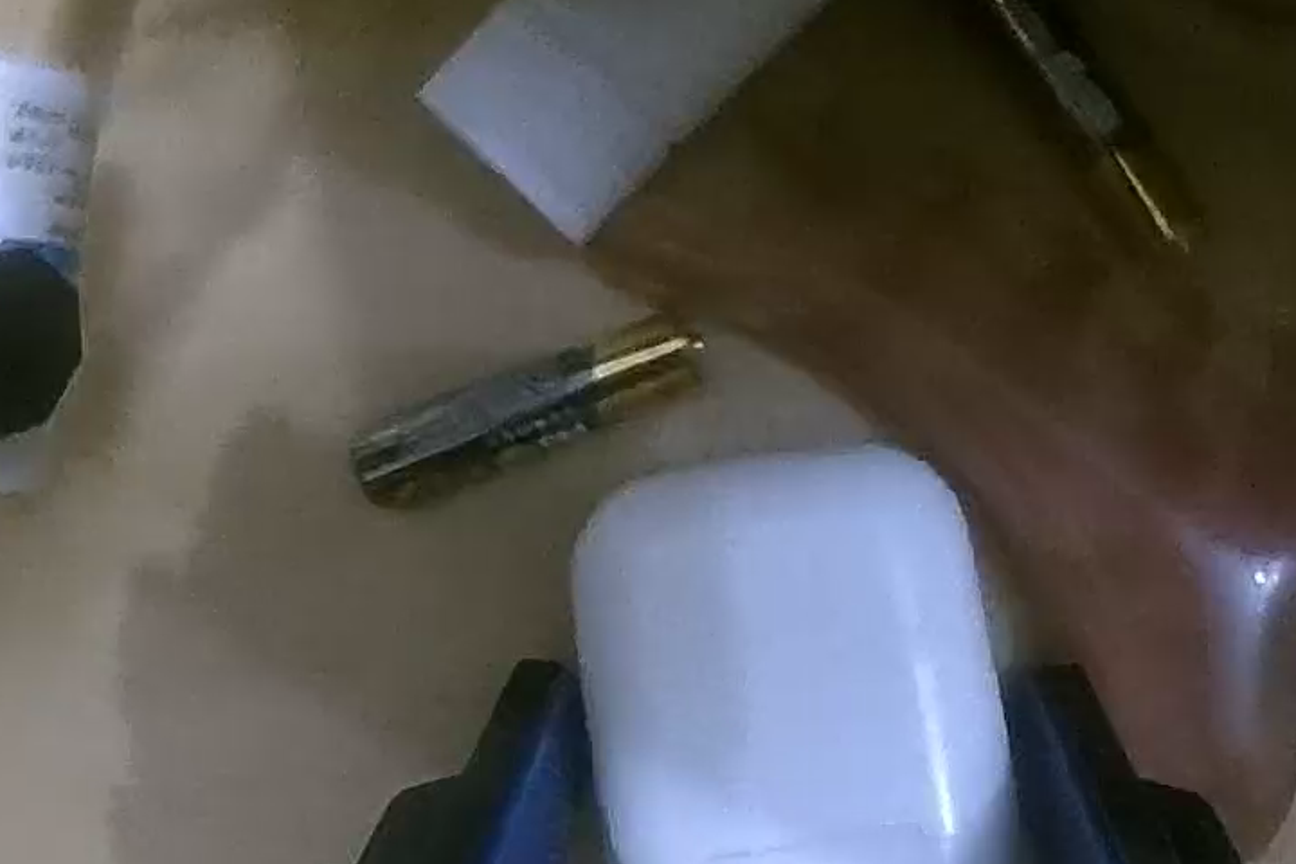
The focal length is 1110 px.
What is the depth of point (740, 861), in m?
0.097
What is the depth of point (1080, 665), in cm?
11.2
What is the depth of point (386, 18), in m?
0.133
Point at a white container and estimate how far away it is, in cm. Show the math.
Location: (783, 623)
Opposite edges: (592, 741), (996, 684)
Span in pixels = sqrt((996 - 592)**2 + (741 - 684)**2) = 408 px
Real span ~ 3.9 cm
Distance from the camera = focal length * real span / span in pixels = 1110 * 3.9 / 408 = 10.6 cm
